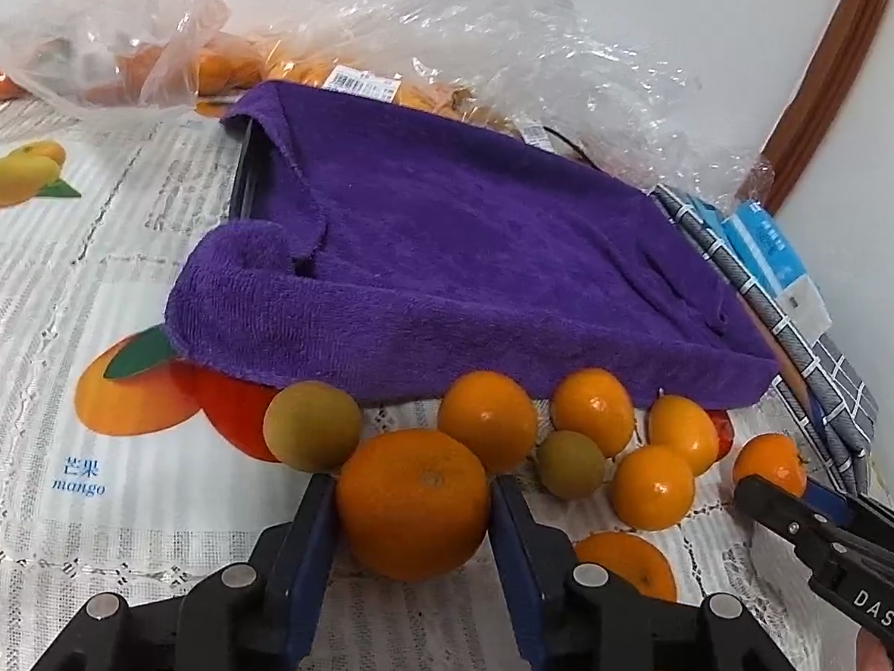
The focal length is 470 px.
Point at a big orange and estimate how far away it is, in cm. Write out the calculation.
Location: (410, 490)
Edges: (343, 527), (486, 479)
Span in the image = √((486 - 343)² + (527 - 479)²) = 151 px
Physical span ≈ 3.6 cm
Depth = focal length · physical span / span in the image = 470 · 3.6 / 151 = 11.2 cm
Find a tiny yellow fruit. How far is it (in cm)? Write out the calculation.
Location: (313, 422)
Edges: (297, 469), (326, 384)
Span in the image = √((326 - 297)² + (469 - 384)²) = 90 px
Physical span ≈ 2.4 cm
Depth = focal length · physical span / span in the image = 470 · 2.4 / 90 = 12.5 cm
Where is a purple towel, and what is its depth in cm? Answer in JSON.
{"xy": [410, 251], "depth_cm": 21.6}
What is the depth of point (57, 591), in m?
0.082
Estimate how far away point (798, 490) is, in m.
0.158
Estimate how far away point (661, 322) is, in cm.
26.7
